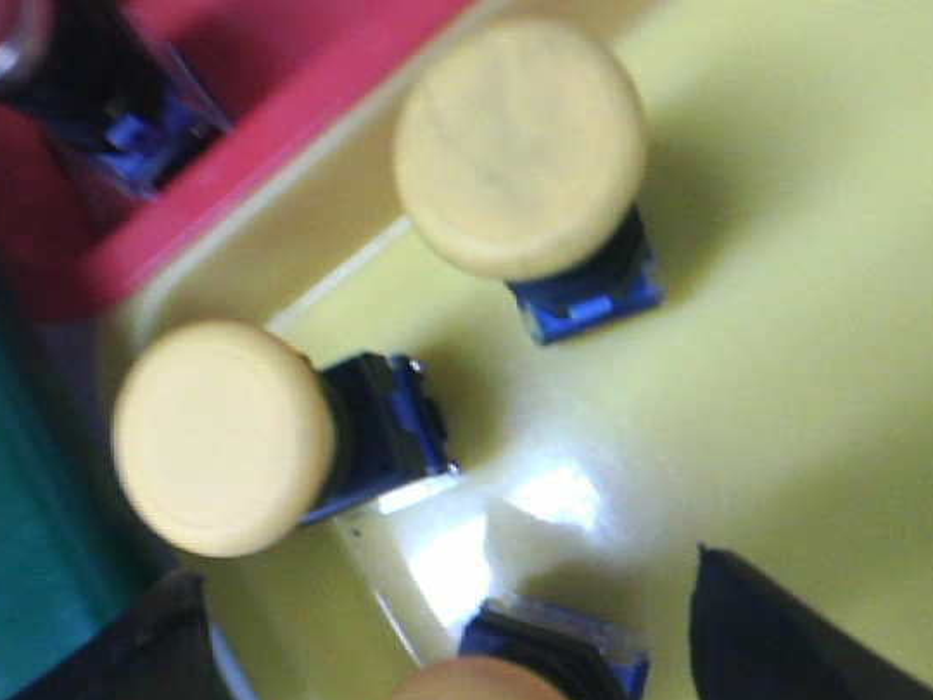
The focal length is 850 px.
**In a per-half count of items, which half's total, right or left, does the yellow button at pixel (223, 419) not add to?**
Right

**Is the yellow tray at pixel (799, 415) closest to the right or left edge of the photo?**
Right

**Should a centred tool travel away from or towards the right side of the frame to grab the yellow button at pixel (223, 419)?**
Away from

